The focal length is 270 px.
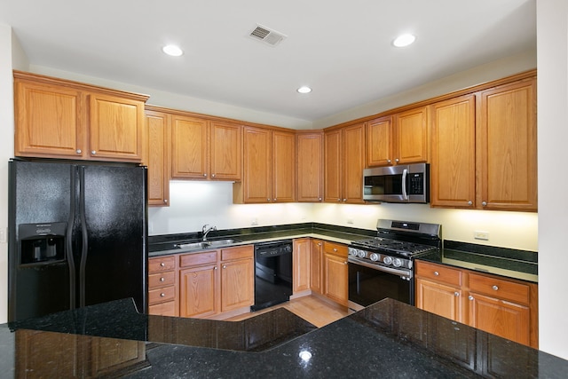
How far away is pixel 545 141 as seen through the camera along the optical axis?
1.67 m

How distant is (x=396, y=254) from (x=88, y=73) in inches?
144

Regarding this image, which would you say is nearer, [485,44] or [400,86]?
[485,44]

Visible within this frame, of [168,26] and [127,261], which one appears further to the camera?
[127,261]

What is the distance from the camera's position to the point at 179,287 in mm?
2891

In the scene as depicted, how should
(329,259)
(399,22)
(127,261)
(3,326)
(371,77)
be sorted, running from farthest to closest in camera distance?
(329,259), (371,77), (127,261), (399,22), (3,326)

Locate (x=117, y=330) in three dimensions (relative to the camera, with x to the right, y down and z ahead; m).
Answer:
(-0.62, 0.53, 1.01)

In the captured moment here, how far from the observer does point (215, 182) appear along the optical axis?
12.1 ft

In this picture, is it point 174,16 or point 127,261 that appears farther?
point 127,261

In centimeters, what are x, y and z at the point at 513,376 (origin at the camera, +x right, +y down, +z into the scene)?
(61, 50, 72)

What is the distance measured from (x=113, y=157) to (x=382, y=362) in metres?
2.59

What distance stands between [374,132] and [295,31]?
1742 mm

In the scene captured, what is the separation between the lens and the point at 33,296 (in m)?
1.97

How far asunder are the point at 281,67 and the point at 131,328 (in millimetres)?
2404

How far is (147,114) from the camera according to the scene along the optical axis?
2969mm

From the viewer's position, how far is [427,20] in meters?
1.90

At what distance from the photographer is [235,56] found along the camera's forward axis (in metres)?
2.40

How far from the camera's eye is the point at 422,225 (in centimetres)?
310

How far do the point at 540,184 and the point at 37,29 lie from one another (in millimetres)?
3646

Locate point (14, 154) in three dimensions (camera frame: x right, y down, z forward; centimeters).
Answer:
(-205, -26, 206)

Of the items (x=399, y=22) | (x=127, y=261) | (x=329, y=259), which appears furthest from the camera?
(x=329, y=259)

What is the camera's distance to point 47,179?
2.02 meters

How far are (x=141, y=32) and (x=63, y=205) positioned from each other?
1441 mm
